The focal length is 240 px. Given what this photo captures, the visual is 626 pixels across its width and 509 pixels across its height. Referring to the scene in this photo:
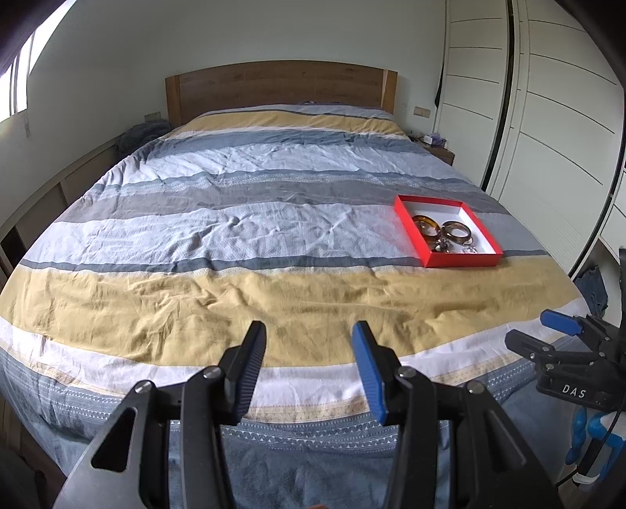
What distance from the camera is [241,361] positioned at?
83 millimetres

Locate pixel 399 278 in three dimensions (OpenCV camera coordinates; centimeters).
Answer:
(14.8, 2.5, 37.8)

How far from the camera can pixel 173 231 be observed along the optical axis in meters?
0.445

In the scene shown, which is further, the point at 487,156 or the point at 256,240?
the point at 487,156

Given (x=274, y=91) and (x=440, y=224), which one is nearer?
(x=440, y=224)

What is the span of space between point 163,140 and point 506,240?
1.713 metres

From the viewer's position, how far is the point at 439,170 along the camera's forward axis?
2.821 ft

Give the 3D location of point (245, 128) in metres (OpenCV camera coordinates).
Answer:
(-0.378, -0.788, 1.212)

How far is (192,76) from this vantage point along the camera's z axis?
1.276 m

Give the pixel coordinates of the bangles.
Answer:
(456,231)

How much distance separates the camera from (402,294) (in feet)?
1.155

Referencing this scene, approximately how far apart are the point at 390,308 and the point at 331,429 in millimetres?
194

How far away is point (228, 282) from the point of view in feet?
1.168

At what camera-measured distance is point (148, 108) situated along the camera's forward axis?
1.370m

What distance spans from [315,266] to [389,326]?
15.4 cm

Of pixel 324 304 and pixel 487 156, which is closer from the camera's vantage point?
pixel 324 304

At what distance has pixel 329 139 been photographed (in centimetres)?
106.0

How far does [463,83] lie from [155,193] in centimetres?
220.1
